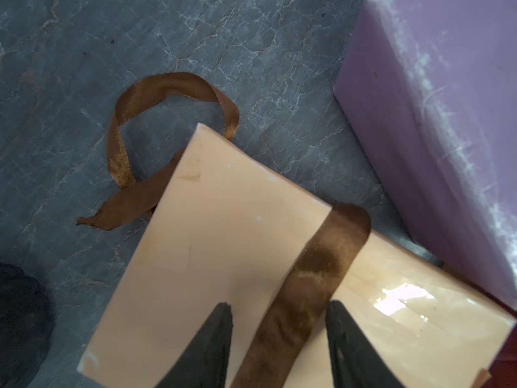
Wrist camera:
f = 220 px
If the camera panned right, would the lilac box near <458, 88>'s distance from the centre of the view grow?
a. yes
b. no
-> b.
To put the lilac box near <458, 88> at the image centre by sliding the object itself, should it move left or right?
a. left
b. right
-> a.
